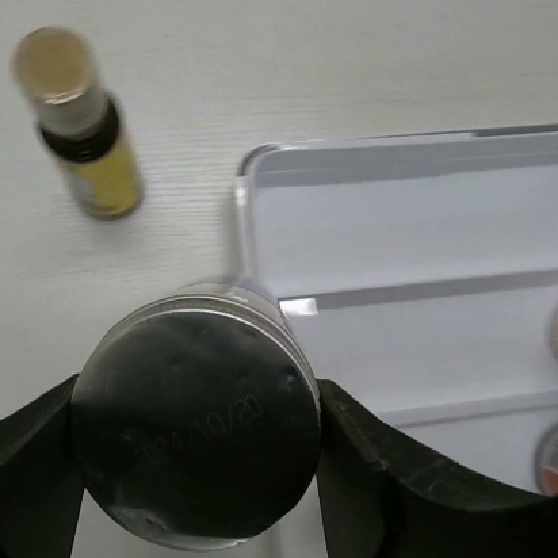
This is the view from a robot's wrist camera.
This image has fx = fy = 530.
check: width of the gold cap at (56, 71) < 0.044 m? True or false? True.
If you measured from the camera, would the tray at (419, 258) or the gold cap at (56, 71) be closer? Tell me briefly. the gold cap
